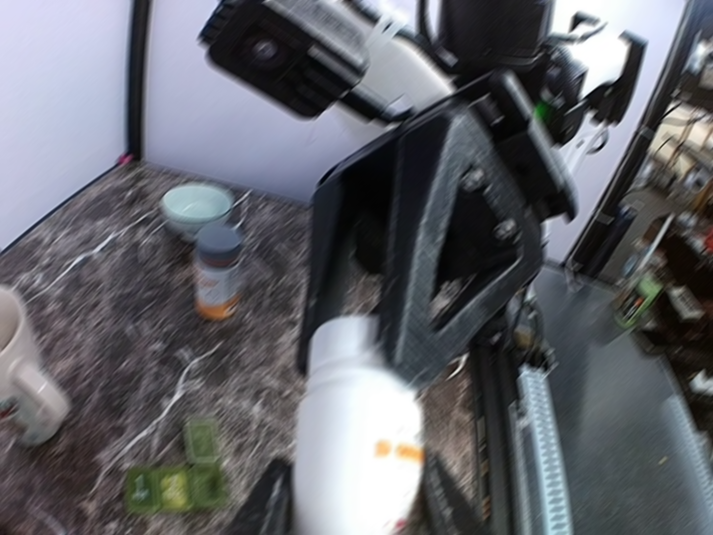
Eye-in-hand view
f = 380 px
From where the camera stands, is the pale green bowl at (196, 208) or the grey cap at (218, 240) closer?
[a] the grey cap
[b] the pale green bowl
a
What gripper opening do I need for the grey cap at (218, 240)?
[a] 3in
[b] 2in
b
